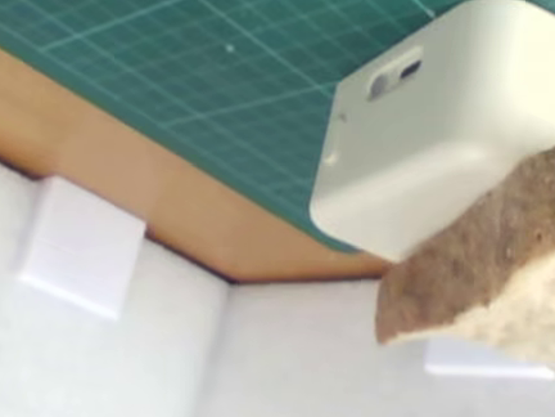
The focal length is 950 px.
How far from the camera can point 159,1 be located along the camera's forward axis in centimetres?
36.3

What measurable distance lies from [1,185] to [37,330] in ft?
0.292

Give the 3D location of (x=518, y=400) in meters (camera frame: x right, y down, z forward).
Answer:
(0.125, 0.099, 0.510)

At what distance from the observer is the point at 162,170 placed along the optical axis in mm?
536

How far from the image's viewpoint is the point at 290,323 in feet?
2.113

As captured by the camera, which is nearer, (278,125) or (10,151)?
(278,125)

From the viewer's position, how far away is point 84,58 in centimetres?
42.0

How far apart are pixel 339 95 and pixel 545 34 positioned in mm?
97

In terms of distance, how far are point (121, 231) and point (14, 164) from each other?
0.080 metres

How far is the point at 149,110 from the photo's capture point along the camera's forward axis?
45.5 centimetres

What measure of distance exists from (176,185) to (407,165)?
10.11 inches

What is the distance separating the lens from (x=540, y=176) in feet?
0.910

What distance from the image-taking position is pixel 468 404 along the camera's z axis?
530 millimetres

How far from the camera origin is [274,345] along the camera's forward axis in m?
0.645

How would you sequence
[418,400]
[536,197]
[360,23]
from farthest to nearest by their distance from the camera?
[418,400]
[360,23]
[536,197]

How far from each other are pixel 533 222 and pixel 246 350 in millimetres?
408

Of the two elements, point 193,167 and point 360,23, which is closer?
point 360,23

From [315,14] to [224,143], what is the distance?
0.137 m

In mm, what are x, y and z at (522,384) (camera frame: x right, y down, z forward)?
(128, 91, 512)

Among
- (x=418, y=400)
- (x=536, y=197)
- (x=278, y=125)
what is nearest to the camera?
(x=536, y=197)

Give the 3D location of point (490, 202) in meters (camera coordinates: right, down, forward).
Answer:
(0.067, -0.002, 0.303)

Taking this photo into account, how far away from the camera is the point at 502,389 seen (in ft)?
1.704

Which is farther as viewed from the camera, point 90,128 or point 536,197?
point 90,128
